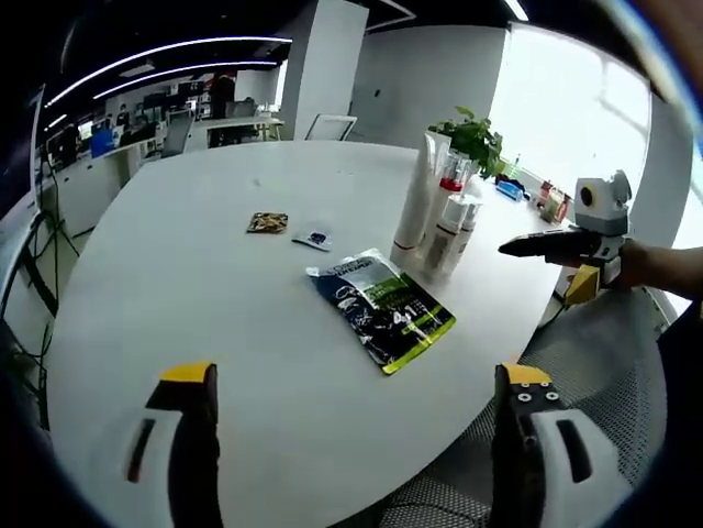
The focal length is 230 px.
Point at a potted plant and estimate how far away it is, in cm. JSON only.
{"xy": [472, 136], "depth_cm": 77.8}
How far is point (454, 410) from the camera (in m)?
0.168
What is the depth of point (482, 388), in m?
0.188
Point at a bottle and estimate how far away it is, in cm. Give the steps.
Location: (443, 237)
Edge pixels: (428, 231), (456, 240)
Apparent size = √((456 − 428)² + (240 − 231)²) = 29 px
True size ≈ 3.6 cm
Distance from the camera = focal length × true size ÷ apparent size = 230 × 3.6 ÷ 29 = 28.6 cm
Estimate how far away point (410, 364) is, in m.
0.206
